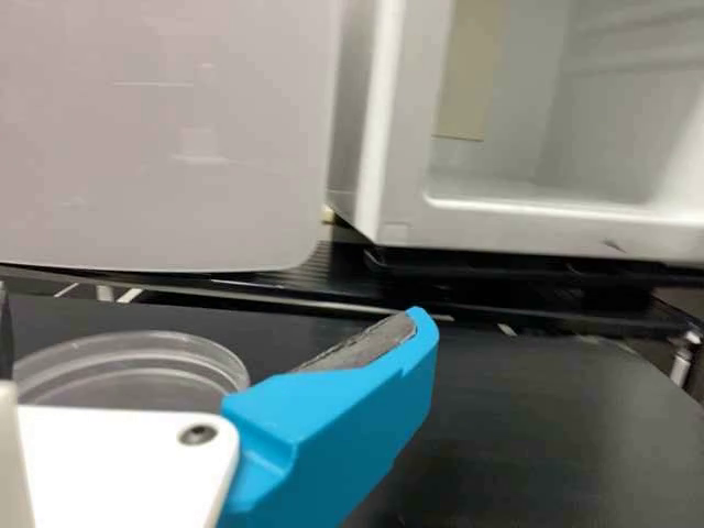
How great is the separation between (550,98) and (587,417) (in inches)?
20.48

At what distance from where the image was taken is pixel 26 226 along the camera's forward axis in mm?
340

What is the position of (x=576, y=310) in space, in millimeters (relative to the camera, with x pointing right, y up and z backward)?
(171, -36, -379)

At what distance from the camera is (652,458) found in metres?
0.220

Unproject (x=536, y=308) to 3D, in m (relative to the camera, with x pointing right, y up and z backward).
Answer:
(0.138, -0.034, -0.371)

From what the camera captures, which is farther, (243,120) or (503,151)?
(503,151)

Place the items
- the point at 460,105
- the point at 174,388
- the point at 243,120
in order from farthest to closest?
the point at 460,105
the point at 243,120
the point at 174,388

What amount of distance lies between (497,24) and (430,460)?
0.572m

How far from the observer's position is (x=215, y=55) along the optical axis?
12.31 inches

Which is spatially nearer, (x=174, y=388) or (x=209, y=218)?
(x=174, y=388)

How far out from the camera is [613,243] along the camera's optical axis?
15.01 inches

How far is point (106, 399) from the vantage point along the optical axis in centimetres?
21.8

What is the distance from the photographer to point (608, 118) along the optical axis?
54.5cm

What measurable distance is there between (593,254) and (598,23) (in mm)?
342

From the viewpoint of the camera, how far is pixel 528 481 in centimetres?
20.0

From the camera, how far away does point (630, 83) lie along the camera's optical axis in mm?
515

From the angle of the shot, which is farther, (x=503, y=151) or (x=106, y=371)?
(x=503, y=151)

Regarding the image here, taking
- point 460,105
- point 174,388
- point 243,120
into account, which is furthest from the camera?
point 460,105

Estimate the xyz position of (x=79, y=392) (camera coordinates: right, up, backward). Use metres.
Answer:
(-0.120, -0.057, -0.221)

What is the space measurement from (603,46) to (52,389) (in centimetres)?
61.3

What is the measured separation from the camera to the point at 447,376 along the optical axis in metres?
0.267

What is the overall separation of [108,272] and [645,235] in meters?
0.405

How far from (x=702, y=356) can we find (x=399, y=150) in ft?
0.877
